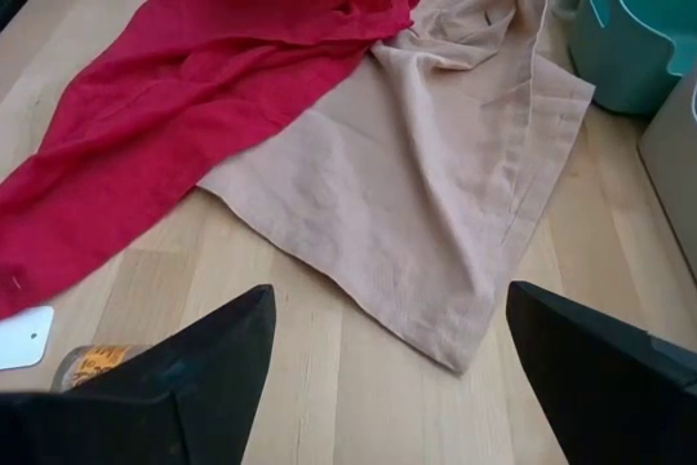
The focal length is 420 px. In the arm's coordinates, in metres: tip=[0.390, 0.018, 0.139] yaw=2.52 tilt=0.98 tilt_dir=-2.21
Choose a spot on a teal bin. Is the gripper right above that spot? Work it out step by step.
Teal bin: at (636, 38)
Spot straight below the gripper: (363, 419)
Gap right in the picture ~ 0.192 m
Gap up in the picture ~ 0.238 m
Picture right, in the arm's axes = (cos(yaw), sin(yaw)) = (cos(2.52), sin(2.52)) = (-0.813, 0.582)
Picture up, in the arm's axes = (-sin(yaw), cos(yaw)) = (-0.582, -0.813)
Move = gap right * picture right + gap up * picture up = 0.192 * (-0.813, 0.582) + 0.238 * (-0.582, -0.813) = (-0.295, -0.082) m
Goal = tip + move = (0.390, 0.018) + (-0.295, -0.082) = (0.095, -0.064) m
Length of the move = sqrt((-0.295)**2 + (-0.082)**2) = 0.306 m
Lined up (within 0.02 m)? 0.306 >= 0.02, so no
